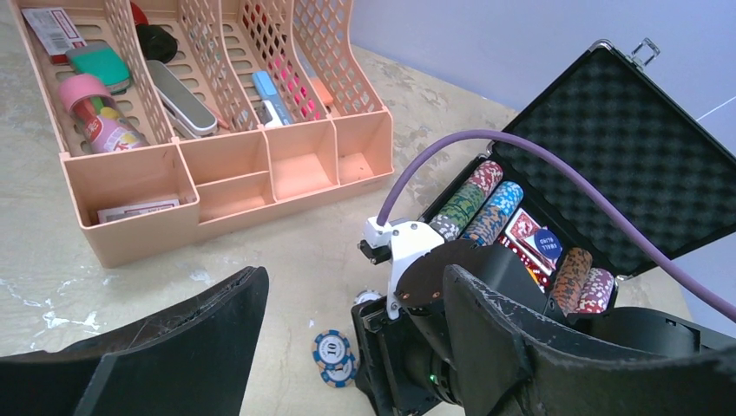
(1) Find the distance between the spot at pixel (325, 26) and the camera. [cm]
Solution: Its depth is about 50.4 cm.
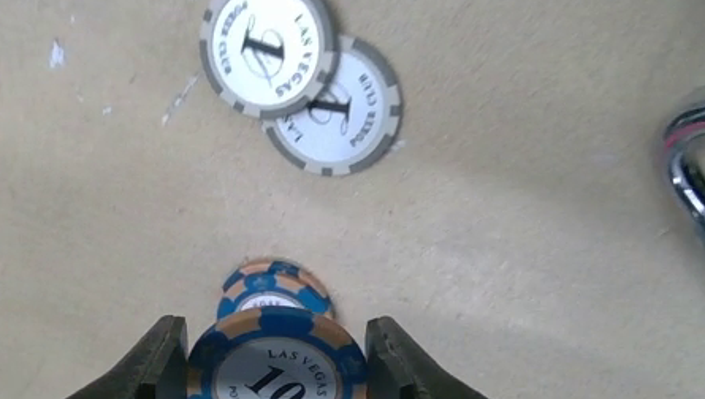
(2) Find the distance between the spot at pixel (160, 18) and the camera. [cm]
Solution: Its depth is about 20.0 cm.
